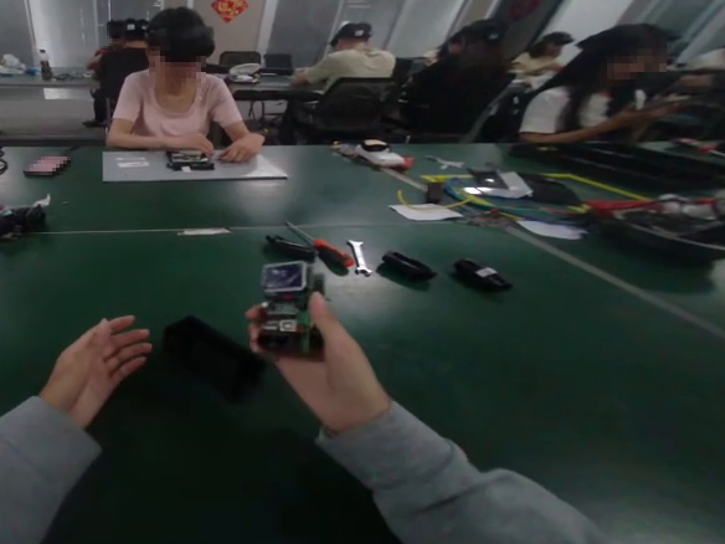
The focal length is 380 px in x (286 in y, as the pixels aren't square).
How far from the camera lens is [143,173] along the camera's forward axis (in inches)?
32.64

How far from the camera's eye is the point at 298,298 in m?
0.348

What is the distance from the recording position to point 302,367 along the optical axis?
34.0cm

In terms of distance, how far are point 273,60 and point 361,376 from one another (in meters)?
5.749

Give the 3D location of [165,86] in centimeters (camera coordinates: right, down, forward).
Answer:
(-53.7, -77.3, 104.1)

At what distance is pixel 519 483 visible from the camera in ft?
1.156

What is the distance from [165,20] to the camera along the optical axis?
886 millimetres

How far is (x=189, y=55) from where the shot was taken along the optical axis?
92.2 centimetres

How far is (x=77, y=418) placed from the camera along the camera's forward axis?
0.272 metres

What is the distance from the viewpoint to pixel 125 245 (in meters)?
0.577

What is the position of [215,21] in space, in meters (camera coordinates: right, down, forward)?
(-1.598, -4.402, 4.538)

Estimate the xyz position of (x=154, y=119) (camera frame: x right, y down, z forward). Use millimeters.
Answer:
(-619, -683, 1126)

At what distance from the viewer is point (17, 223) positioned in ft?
1.639
